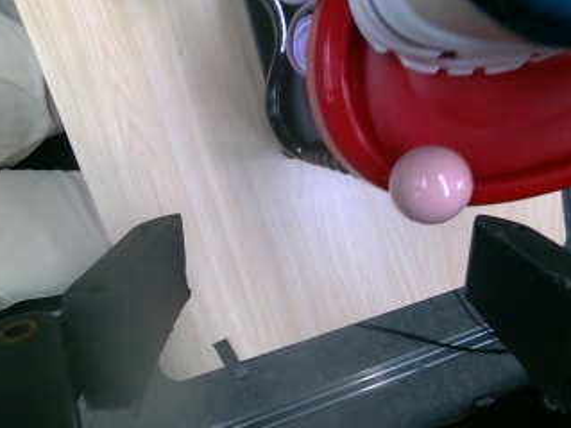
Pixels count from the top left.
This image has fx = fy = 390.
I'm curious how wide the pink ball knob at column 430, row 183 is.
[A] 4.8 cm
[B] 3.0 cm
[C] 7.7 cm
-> [B] 3.0 cm
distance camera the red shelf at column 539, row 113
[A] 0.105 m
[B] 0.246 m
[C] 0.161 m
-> [C] 0.161 m
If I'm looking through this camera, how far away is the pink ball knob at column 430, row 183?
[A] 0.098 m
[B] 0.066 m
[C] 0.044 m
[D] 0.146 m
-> [D] 0.146 m
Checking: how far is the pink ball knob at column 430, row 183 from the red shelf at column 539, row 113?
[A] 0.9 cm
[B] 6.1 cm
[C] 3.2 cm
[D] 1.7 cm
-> [B] 6.1 cm
